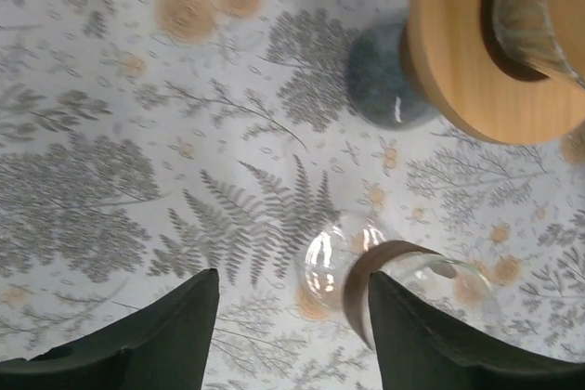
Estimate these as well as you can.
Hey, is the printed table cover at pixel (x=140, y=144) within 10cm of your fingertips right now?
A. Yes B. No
B.
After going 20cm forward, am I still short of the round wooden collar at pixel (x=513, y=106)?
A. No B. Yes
A.
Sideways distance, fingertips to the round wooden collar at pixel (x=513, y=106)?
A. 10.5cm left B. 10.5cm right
B.
